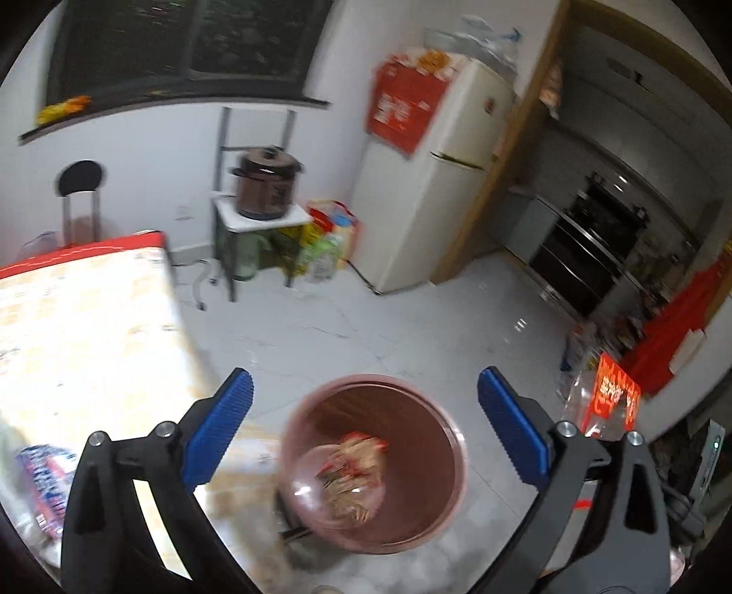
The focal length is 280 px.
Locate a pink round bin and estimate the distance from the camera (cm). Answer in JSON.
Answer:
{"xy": [411, 525], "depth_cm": 30.0}

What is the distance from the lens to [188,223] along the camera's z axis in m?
1.228

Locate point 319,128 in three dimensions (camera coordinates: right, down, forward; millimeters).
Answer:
(-250, -884, 1312)

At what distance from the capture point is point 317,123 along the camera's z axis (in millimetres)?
1282

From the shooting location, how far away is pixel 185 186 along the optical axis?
1.083 m

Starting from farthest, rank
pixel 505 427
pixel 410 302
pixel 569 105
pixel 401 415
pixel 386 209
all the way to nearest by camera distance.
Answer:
1. pixel 569 105
2. pixel 410 302
3. pixel 386 209
4. pixel 401 415
5. pixel 505 427

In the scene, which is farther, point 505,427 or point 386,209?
point 386,209

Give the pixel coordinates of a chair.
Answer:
(81, 177)

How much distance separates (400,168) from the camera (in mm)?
1279

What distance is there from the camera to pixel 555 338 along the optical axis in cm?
197.8

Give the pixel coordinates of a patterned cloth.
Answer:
(82, 329)

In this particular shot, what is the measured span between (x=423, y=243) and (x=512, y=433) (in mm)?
1510

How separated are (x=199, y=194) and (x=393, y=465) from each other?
4.574ft

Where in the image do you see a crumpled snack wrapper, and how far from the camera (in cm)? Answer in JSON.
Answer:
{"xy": [352, 479], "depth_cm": 39.4}

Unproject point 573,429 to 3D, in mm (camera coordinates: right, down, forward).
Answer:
(64, 42, 62)

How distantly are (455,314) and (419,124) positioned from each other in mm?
1167

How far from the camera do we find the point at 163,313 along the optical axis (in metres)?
0.301

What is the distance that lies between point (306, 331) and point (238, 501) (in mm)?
1119

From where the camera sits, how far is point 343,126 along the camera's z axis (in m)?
1.385

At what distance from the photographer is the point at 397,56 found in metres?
1.073

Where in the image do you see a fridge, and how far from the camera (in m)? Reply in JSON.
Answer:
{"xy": [438, 182], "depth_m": 1.223}

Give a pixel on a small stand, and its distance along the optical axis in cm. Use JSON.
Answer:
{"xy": [259, 222], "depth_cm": 107.9}

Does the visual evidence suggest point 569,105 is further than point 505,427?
Yes
